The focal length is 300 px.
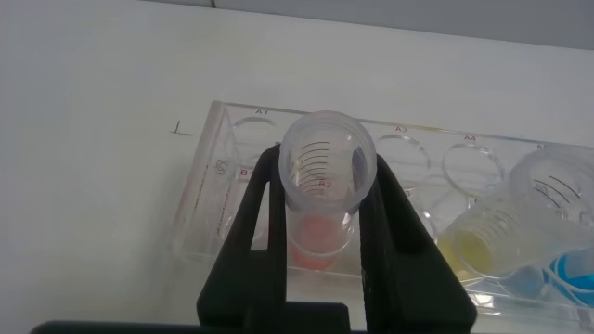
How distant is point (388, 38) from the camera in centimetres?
29.1

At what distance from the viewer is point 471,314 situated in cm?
6.6

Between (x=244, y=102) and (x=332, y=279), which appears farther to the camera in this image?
(x=244, y=102)

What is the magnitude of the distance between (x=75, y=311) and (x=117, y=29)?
241 mm

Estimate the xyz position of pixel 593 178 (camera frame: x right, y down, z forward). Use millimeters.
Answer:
(94, 3, 94)

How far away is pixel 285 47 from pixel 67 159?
196mm

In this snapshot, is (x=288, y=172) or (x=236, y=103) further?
(x=236, y=103)

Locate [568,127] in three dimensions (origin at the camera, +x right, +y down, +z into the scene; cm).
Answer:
(22.9, -3.6, 24.9)

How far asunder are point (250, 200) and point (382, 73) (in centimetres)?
21.6

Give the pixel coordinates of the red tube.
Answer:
(325, 181)

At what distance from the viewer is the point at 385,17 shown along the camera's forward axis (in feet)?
0.963

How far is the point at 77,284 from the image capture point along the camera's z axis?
0.581ft

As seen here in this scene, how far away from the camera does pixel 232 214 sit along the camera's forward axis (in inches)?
7.87

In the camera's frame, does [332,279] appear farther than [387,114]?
No

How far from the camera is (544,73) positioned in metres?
0.278

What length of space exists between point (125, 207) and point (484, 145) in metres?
0.269

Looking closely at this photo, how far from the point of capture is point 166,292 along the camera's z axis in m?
0.177

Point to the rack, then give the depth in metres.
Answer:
[206,199], 0.204 metres

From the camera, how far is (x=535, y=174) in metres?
0.099
